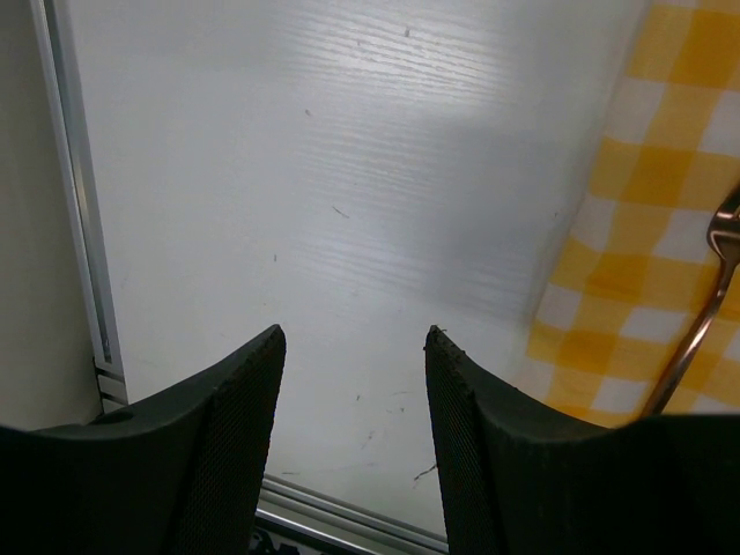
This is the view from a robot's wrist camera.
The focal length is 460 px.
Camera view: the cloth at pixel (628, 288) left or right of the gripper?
right
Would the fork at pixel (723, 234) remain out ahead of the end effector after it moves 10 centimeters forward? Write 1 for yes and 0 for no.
0
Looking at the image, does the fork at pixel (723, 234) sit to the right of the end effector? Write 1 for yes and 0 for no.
1
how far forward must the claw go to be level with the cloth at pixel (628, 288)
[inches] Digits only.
2.4
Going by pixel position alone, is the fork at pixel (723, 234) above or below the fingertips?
above
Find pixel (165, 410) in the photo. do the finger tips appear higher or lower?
higher
